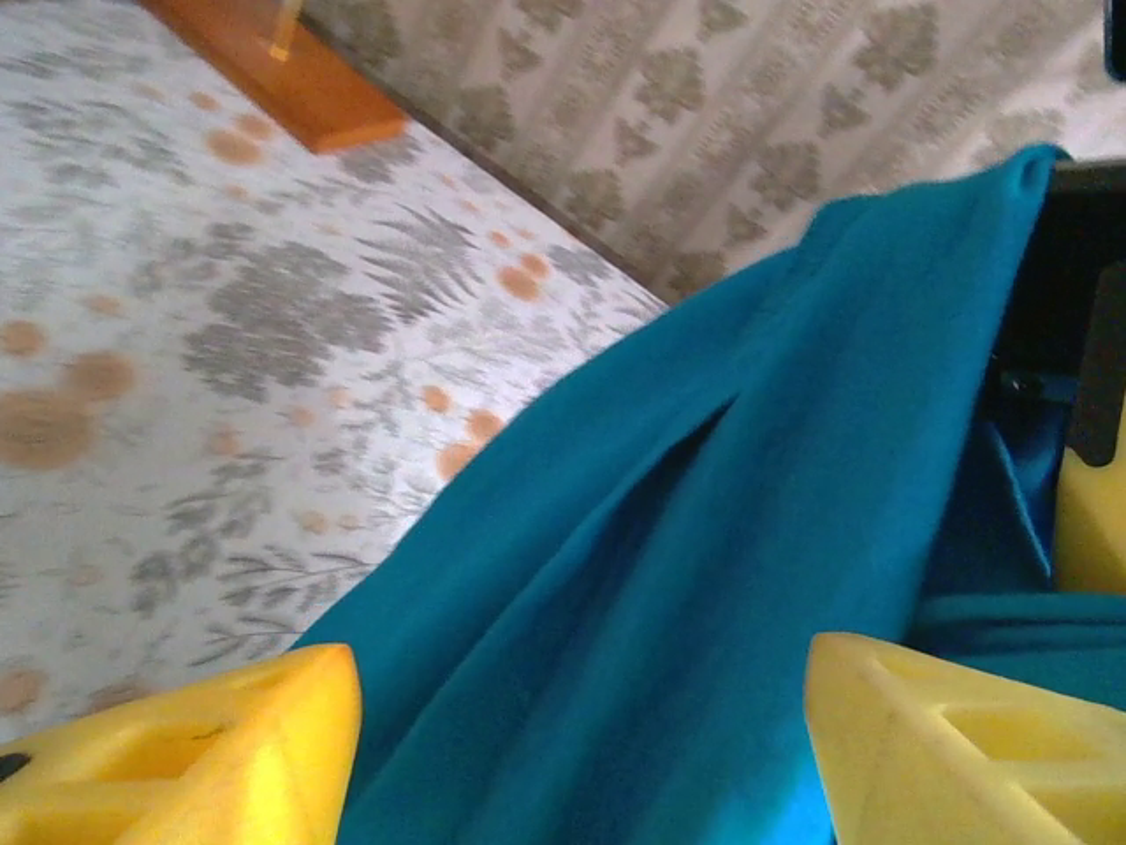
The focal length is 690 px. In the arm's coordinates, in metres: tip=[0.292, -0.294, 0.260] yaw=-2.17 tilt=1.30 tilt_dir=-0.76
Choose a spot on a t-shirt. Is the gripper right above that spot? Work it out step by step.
T-shirt: at (704, 530)
Spot straight below the gripper: below the picture
Offset right in the picture ≈ 0.023 m
Offset up in the picture ≈ 0.029 m
Picture right, in the arm's axes = (cos(yaw), sin(yaw)) = (cos(-2.17), sin(-2.17)) = (-0.564, -0.826)
Picture up, in the arm's axes = (-sin(yaw), cos(yaw)) = (0.826, -0.564)
Move = offset right · picture right + offset up · picture up = 0.023 · (-0.564, -0.826) + 0.029 · (0.826, -0.564) = (0.011, -0.035) m
Goal = tip + move = (0.292, -0.294) + (0.011, -0.035) = (0.303, -0.329) m
Length of the move = √(0.011² + (-0.035)²) = 0.037 m
Lined up (within 0.02 m)? 0.037 ≥ 0.02, so no
